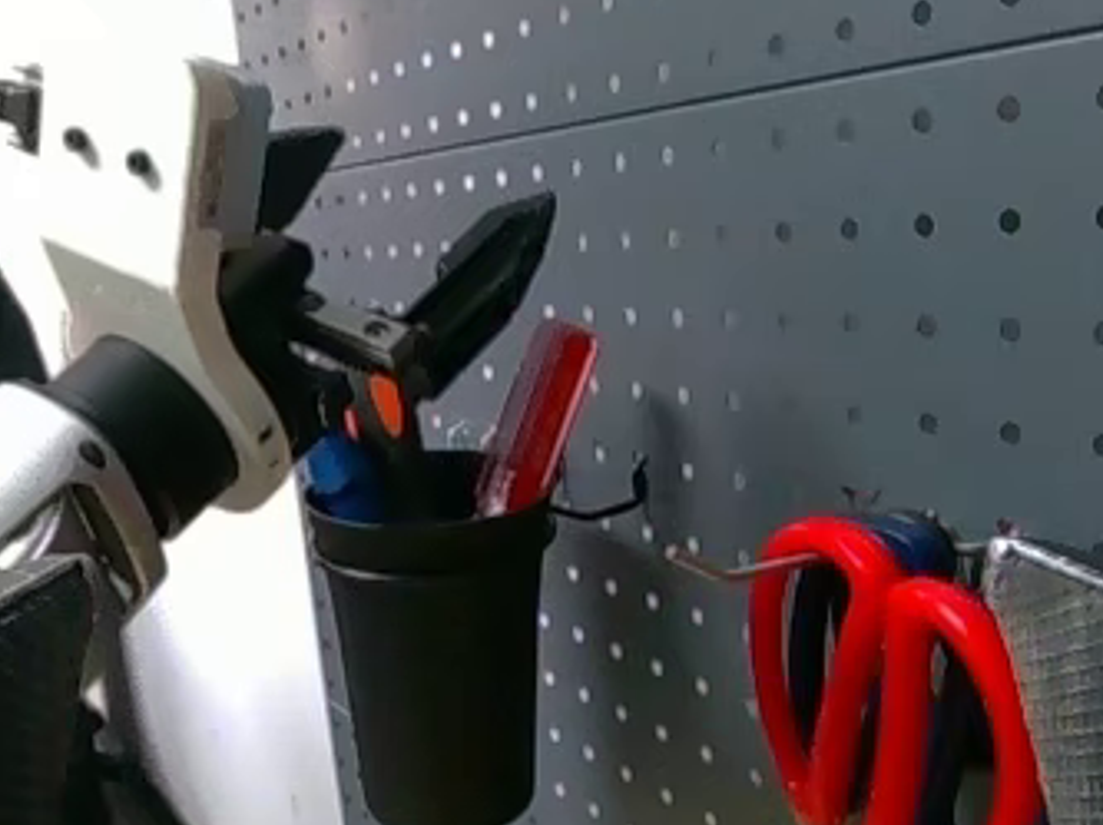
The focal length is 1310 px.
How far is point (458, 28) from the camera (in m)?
0.478
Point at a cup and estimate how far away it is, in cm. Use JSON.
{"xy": [438, 651], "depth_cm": 41.4}
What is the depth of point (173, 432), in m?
0.311
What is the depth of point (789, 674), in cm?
31.9
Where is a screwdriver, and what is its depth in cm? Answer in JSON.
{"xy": [531, 425], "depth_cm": 41.8}
